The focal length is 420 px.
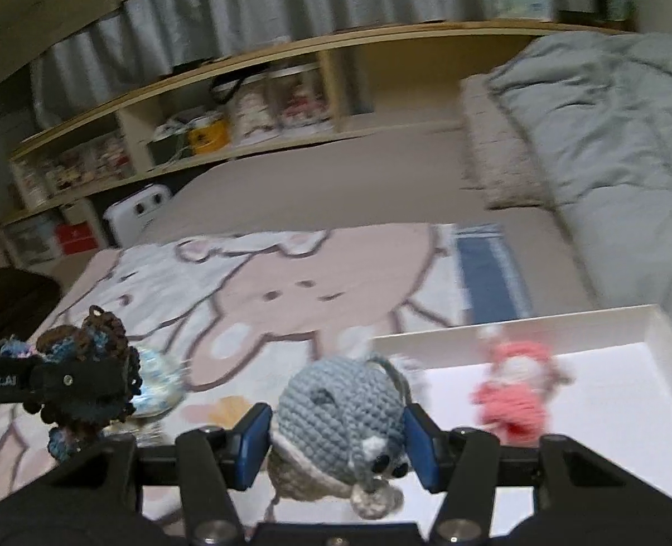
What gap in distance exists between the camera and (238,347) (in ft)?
1.65

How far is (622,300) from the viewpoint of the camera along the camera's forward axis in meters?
0.40

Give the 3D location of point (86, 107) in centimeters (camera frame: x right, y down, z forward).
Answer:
(-108.9, -75.0, 148.3)

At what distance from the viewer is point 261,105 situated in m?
1.23

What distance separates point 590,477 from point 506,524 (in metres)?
0.25

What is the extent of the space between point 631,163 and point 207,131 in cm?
118.8

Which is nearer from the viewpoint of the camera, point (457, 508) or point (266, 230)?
point (457, 508)

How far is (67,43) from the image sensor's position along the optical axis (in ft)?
4.28

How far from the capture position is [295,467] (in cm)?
11.2

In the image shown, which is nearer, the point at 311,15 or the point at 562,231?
the point at 562,231

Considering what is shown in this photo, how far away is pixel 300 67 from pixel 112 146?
2.589 feet

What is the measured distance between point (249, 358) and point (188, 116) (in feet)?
3.88

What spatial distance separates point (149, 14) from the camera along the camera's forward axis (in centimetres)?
124.7

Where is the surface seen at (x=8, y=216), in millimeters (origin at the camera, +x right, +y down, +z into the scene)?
(-1593, -318, 1542)

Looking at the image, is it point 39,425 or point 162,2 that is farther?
point 162,2

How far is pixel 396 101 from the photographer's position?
50.99 inches

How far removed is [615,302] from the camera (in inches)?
16.00
